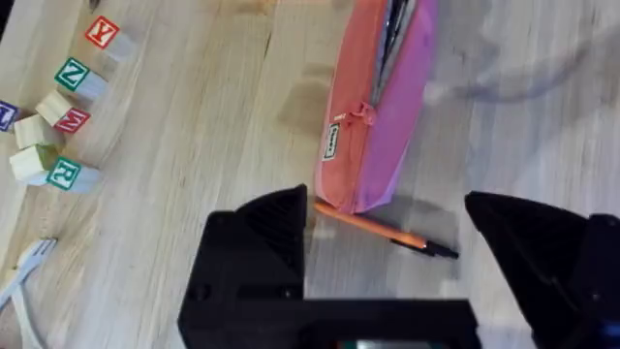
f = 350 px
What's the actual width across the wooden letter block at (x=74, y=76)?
1.2 in
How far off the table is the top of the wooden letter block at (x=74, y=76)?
1.2 in
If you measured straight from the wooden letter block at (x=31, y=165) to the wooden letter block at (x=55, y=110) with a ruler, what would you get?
2.4 in
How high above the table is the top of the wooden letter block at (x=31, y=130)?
1.2 in
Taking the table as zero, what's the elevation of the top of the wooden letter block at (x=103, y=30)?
1.3 in
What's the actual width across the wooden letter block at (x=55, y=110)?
1.1 in
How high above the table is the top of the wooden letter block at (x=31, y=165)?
1.2 in
